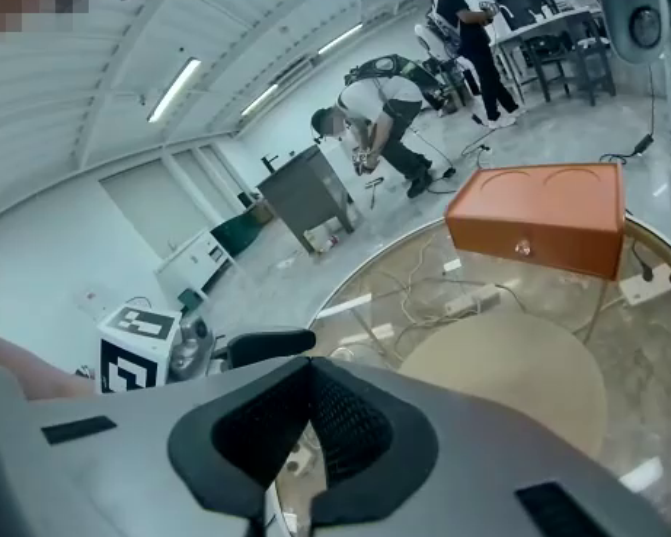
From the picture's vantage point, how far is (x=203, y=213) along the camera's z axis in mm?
4139

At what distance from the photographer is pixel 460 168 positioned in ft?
5.33

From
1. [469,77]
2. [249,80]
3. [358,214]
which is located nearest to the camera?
[358,214]

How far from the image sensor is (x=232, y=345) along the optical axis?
0.21 m

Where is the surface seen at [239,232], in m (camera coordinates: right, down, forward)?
(-1.826, -0.686, 3.912)

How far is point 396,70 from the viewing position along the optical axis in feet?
4.30

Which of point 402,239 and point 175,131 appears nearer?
point 402,239

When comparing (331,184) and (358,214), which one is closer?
(331,184)

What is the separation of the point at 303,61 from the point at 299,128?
1.68 metres

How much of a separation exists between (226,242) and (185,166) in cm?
214.0

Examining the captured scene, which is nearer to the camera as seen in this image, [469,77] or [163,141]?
[469,77]

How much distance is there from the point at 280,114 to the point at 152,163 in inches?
126.62

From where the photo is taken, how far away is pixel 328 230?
1.94 metres

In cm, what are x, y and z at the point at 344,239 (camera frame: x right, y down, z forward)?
(7.6, -24.5, 185.5)

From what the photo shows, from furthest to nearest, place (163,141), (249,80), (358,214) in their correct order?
1. (249,80)
2. (163,141)
3. (358,214)

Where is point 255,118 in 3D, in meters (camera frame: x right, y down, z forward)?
(-1.966, -3.814, 4.643)

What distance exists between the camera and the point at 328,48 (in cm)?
377.7

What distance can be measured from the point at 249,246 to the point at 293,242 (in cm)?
183.5

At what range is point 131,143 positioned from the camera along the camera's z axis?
2660 mm

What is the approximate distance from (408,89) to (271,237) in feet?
9.17

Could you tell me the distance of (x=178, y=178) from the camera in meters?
3.69

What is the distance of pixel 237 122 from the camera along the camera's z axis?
4.66m

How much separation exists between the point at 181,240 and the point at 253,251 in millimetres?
1514
